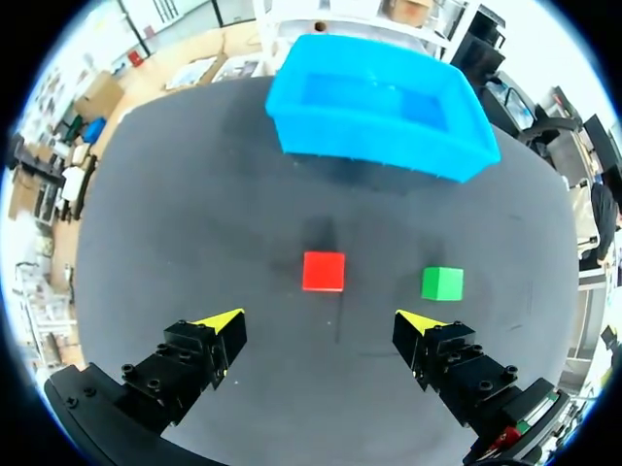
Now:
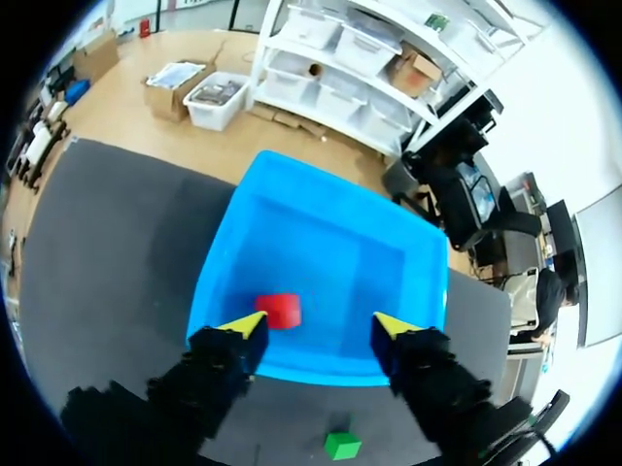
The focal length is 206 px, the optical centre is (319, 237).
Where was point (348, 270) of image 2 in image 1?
[394, 107]
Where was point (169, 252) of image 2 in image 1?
[243, 118]
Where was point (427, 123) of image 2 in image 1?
[442, 48]
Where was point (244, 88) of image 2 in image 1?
[261, 62]
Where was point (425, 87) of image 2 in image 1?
[424, 16]
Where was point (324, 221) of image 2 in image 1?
[363, 80]
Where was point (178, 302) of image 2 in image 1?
[253, 144]
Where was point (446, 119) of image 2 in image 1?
[456, 40]
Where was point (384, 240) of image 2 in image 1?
[416, 88]
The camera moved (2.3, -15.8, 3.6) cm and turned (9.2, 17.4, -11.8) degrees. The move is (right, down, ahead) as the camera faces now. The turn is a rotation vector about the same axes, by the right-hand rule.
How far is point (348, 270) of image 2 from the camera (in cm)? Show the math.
In image 1: (394, 107)
Lens distortion: too large to triangulate
Estimated depth ≈ 23.4 cm
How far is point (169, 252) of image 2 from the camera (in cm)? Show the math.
In image 1: (243, 118)
Lens distortion: too large to triangulate
Estimated depth ≈ 17.0 cm
